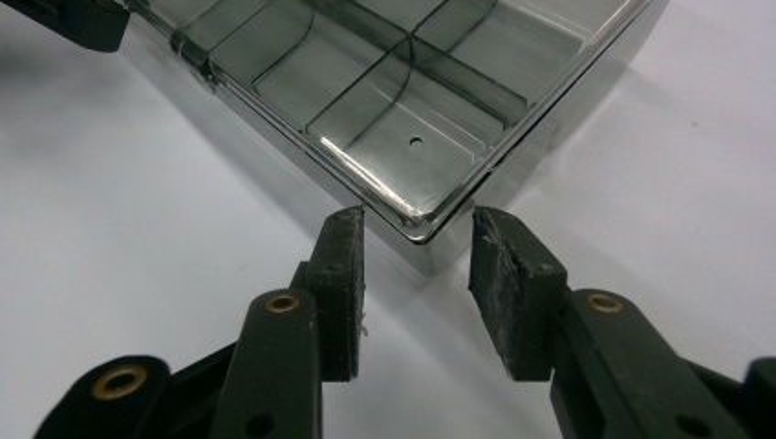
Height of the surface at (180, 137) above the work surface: 0.0 centimeters
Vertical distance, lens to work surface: 12.9 centimeters
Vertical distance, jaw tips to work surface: 2.3 centimeters
